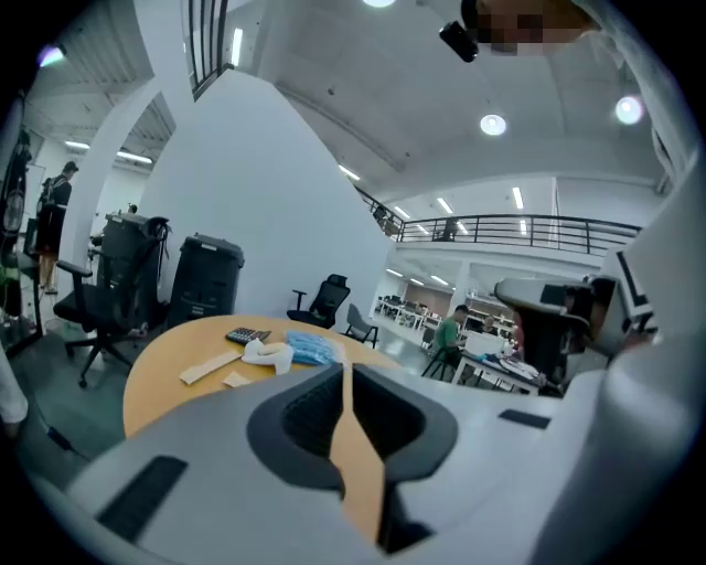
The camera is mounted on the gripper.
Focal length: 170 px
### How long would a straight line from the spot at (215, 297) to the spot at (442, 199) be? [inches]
approx. 240.2 inches

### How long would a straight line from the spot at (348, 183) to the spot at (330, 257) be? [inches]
approx. 48.0 inches

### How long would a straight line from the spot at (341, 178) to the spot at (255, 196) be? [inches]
approx. 51.8 inches

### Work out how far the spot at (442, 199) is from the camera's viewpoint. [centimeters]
approx. 471.7 centimeters

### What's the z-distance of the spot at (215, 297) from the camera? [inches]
approx. 47.1 inches

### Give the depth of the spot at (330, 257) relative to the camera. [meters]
approx. 2.484 meters

